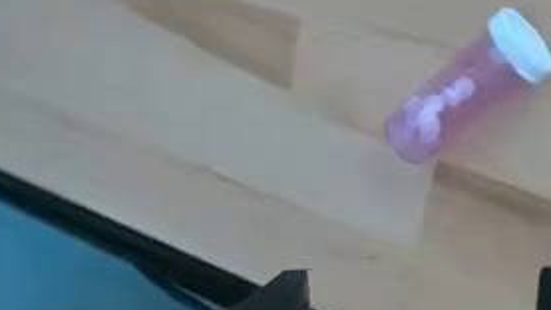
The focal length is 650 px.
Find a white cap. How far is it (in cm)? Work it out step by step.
Position in the image: (522, 44)
Opposite edges: (490, 16), (549, 75)
Apparent size = √((549 − 490)² + (75 − 16)²) = 83 px
Actual size ≈ 2.8 cm
Depth = focal length × actual size / apparent size = 650 × 2.8 / 83 = 21.9 cm
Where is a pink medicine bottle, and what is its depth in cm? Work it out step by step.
Position in the image: (464, 84)
Opposite edges: (405, 160), (536, 29)
Apparent size = √((536 − 405)² + (160 − 29)²) = 185 px
Actual size ≈ 7.2 cm
Depth = focal length × actual size / apparent size = 650 × 7.2 / 185 = 25.3 cm
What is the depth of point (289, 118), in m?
0.279
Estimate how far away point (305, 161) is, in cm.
28.3
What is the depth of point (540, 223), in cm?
24.9
